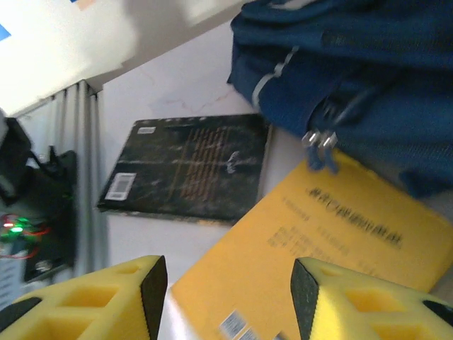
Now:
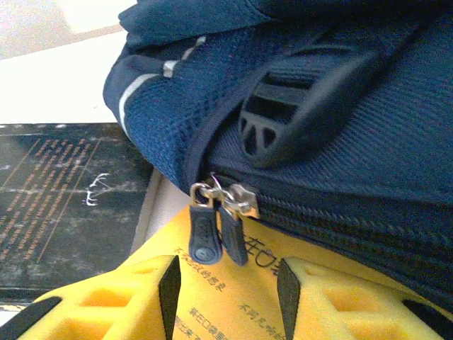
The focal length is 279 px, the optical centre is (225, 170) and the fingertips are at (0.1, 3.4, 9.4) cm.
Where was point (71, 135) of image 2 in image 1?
[210, 125]
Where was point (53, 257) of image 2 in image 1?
[217, 199]
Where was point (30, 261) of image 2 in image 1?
[206, 201]
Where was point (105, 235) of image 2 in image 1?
[242, 189]
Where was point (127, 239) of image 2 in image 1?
[254, 192]
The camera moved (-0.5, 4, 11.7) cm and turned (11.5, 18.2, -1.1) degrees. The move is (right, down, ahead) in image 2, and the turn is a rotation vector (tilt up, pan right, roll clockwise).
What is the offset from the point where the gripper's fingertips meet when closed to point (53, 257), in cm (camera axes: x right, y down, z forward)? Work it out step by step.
In image 1: (217, 199)
Lens distortion: small
Corrected for the turn = (217, 199) rotated by (-11.5, -18.2, 1.1) degrees = (120, 261)
Parallax in x = 120 - 53 = 67 px
Pixels from centre = 120 - 225 = -105 px
Depth = (focal length * move right - pixels from centre * move ahead) / parallax = (279 * (-0.5) - (-105) * 11.7) / 67 = (-139.5 - (-1228.5)) / 67 = 1089 / 67 = 16.3 cm
Right of the camera: about -10.2 cm
Down from the camera: about 5.2 cm
Offset = (right, down, depth) - fingertips = (-10.2, 5.2, 16.3) - (0.1, 3.4, 9.4) = (-10.3, 1.8, 6.9) cm
Would closing now pinch that exact spot? no
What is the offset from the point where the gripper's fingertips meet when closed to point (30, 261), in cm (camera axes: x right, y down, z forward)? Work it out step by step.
In image 1: (206, 201)
Lens distortion: small
Corrected for the turn = (206, 201) rotated by (-11.5, -18.2, 1.1) degrees = (107, 264)
Parallax in x = 107 - 30 = 77 px
Pixels from centre = 107 - 225 = -118 px
Depth = (focal length * move right - pixels from centre * move ahead) / parallax = (279 * (-0.5) - (-118) * 11.7) / 77 = (-139.5 - (-1380.6)) / 77 = 1241.1 / 77 = 16.1 cm
Right of the camera: about -11.4 cm
Down from the camera: about 5.4 cm
Offset = (right, down, depth) - fingertips = (-11.4, 5.4, 16.1) - (0.1, 3.4, 9.4) = (-11.5, 2.0, 6.7) cm
Would closing now pinch that exact spot? no
